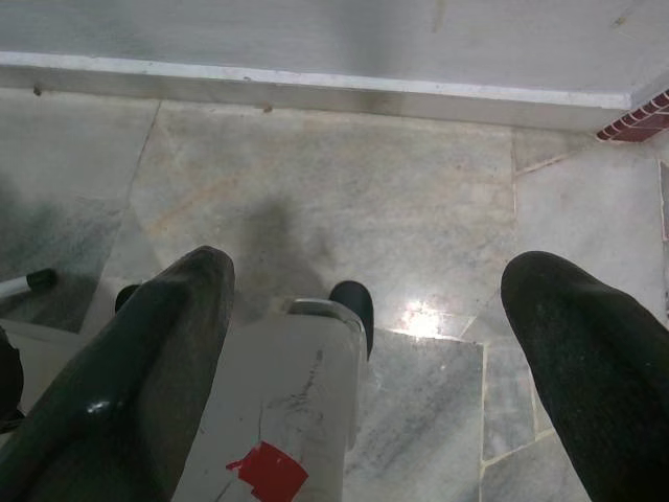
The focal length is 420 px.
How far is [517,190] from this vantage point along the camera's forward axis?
0.633 meters

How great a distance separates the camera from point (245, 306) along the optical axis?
64.8cm

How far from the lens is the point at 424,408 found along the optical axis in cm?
60.9

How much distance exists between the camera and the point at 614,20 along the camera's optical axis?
0.404 m

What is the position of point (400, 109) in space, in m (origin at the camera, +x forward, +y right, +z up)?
(0.624, 0.099, 0.207)

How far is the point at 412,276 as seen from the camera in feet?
2.073

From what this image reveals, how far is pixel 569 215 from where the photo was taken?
625 millimetres

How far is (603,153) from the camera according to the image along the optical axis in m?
0.629

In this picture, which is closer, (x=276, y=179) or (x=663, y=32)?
(x=663, y=32)

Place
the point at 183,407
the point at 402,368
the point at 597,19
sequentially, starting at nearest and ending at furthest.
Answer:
1. the point at 183,407
2. the point at 597,19
3. the point at 402,368

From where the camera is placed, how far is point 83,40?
55.8 cm

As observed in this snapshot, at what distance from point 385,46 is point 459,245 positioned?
0.986ft

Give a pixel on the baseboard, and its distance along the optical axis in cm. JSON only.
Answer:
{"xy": [315, 78], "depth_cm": 57.9}

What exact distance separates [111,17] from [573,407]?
0.605 meters

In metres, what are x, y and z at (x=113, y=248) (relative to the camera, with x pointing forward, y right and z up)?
(0.674, -0.356, -0.001)

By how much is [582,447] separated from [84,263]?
750mm

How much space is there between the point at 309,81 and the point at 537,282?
55.3 cm

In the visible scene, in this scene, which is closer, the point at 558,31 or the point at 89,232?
the point at 558,31
